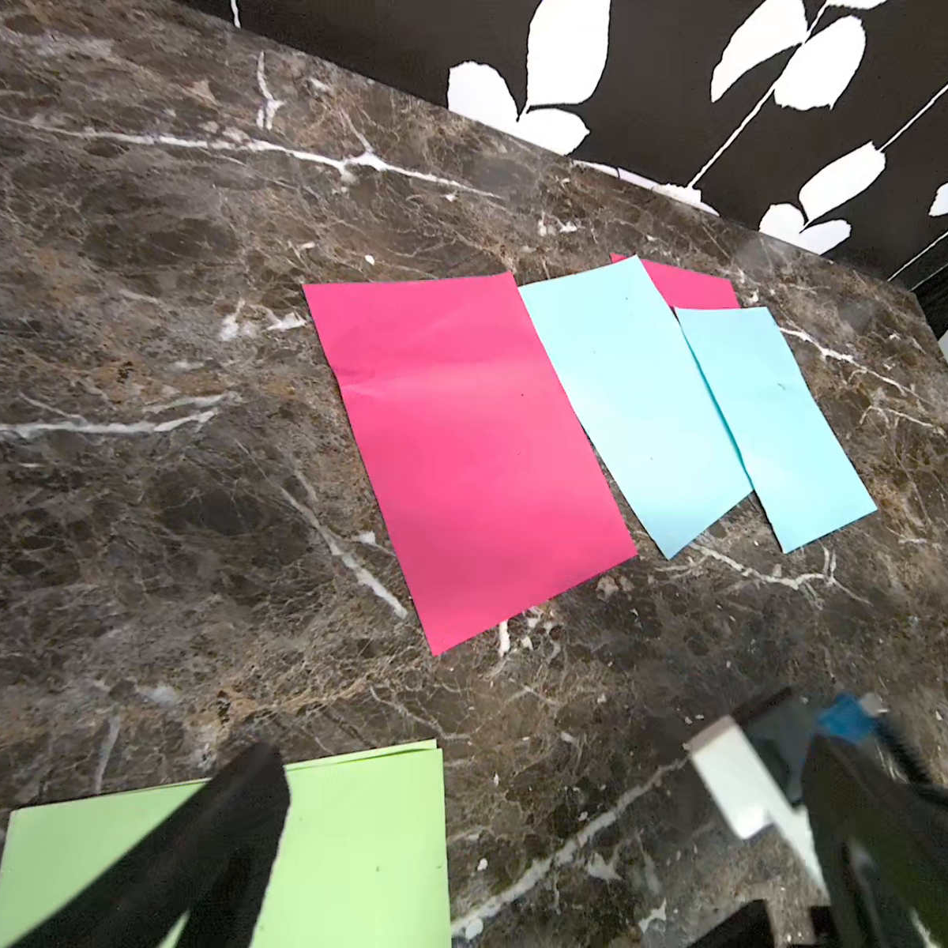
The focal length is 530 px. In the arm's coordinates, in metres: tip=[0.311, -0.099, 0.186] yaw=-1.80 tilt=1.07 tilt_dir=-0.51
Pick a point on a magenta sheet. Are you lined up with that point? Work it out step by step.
Magenta sheet: at (502, 515)
Spot straight below the gripper: (361, 780)
Offset right in the picture ≈ 0.058 m
Offset up in the picture ≈ 0.125 m
Picture right, in the arm's axes = (cos(yaw), sin(yaw)) = (cos(-1.80), sin(-1.80)) = (-0.227, -0.974)
Picture up, in the arm's axes = (-sin(yaw), cos(yaw)) = (0.974, -0.227)
Move = offset right · picture right + offset up · picture up = 0.058 · (-0.227, -0.974) + 0.125 · (0.974, -0.227) = (0.109, -0.085) m
Target = tip + move = (0.311, -0.099) + (0.109, -0.085) = (0.420, -0.184) m
Length of the move = √(0.109² + (-0.085)²) = 0.138 m
Lined up (within 0.02 m)? 0.138 ≥ 0.02, so no
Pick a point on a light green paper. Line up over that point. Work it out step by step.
Light green paper: at (359, 867)
Spot straight below the gripper: (361, 780)
Offset right in the picture ≈ 0.004 m
Offset up in the picture ≈ -0.029 m
Picture right, in the arm's axes = (cos(yaw), sin(yaw)) = (cos(-1.80), sin(-1.80)) = (-0.227, -0.974)
Picture up, in the arm's axes = (-sin(yaw), cos(yaw)) = (0.974, -0.227)
Move = offset right · picture right + offset up · picture up = 0.004 · (-0.227, -0.974) + (-0.029) · (0.974, -0.227) = (-0.029, 0.003) m
Target = tip + move = (0.311, -0.099) + (-0.029, 0.003) = (0.282, -0.096) m
Length of the move = √((-0.029)² + 0.003²) = 0.029 m
Lined up to begin with (within 0.02 m)? 0.029 ≥ 0.02, so no
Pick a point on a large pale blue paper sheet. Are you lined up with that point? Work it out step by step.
Large pale blue paper sheet: at (602, 317)
Spot straight below the gripper: (361, 780)
Offset right in the picture ≈ 0.135 m
Offset up in the picture ≈ 0.300 m
Picture right, in the arm's axes = (cos(yaw), sin(yaw)) = (cos(-1.80), sin(-1.80)) = (-0.227, -0.974)
Picture up, in the arm's axes = (-sin(yaw), cos(yaw)) = (0.974, -0.227)
Move = offset right · picture right + offset up · picture up = 0.135 · (-0.227, -0.974) + 0.300 · (0.974, -0.227) = (0.262, -0.200) m
Target = tip + move = (0.311, -0.099) + (0.262, -0.200) = (0.573, -0.299) m
Length of the move = √(0.262² + (-0.200)²) = 0.330 m
Lined up (within 0.02 m)? 0.330 ≥ 0.02, so no
